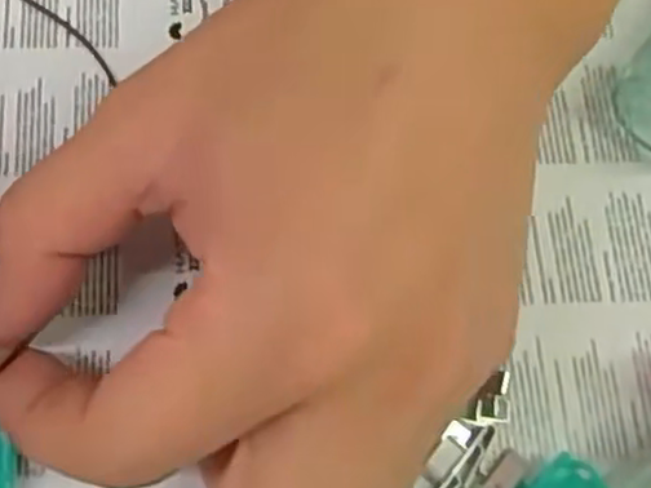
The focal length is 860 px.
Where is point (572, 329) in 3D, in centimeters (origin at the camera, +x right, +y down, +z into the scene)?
(5.6, 2.0, 21.3)

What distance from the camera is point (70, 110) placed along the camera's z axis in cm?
20.9

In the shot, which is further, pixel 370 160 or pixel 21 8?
pixel 21 8

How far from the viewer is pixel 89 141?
164mm

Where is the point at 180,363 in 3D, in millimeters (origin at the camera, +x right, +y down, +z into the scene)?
(-24, 19, 138)

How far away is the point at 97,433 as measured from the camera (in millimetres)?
147

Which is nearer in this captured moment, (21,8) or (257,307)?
(257,307)

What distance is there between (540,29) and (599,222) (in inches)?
2.60

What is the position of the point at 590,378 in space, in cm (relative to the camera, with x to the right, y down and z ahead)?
(5.9, 3.0, 21.0)

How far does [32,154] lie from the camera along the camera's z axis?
0.204 m

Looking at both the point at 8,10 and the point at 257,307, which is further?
the point at 8,10

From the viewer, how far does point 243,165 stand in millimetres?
141

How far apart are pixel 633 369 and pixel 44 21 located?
0.548 feet

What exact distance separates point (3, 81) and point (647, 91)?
0.159m

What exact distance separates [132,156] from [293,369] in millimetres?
55

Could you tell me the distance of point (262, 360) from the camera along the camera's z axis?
133 mm

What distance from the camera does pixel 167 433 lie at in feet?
0.467

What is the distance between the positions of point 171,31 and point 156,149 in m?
0.074

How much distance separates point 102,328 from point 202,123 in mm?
70

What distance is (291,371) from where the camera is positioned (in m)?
0.134

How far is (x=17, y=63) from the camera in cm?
21.0
